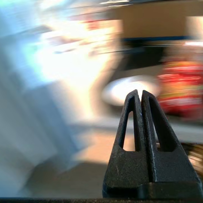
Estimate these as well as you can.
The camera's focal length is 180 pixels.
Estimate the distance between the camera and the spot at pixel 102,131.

446 millimeters

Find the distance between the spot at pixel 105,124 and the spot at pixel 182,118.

181 millimeters

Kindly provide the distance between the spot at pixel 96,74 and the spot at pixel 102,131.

229 millimeters

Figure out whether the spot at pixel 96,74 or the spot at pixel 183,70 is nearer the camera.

the spot at pixel 183,70

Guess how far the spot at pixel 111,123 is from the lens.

442 millimeters

